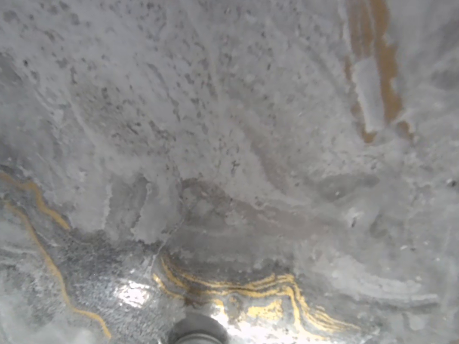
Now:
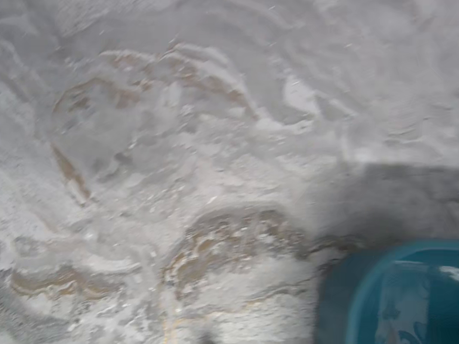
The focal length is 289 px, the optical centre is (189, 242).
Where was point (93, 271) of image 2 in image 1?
[334, 287]
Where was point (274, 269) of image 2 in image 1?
out of view
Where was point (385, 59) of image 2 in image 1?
out of view
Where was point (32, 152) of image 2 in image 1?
out of view
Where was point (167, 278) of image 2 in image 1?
out of view
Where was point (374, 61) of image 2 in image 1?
out of view
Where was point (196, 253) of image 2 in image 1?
out of view
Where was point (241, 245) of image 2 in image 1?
out of view
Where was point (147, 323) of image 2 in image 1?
out of view
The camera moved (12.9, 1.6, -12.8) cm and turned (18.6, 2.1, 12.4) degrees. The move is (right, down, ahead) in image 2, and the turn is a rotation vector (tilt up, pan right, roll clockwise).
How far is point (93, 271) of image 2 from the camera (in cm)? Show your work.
In image 1: (334, 287)
Lens distortion: small
Corrected for the turn = (334, 287) rotated by (-18.6, -2.1, -12.4) degrees = (351, 354)
Shift in x = 351 − 93 = 258 px
Pixels from centre = 351 − 189 = 162 px
Depth = (focal length × move right − pixels from centre × move ahead) / shift = (289 × 12.9 − 162 × (-12.8)) / 258 = (3728.1 − (-2073.6)) / 258 = 5801.7 / 258 = 22.5 cm
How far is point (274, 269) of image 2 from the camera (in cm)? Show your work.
In image 1: out of view, so can't triangulate
Depth ≈ 22.7 cm
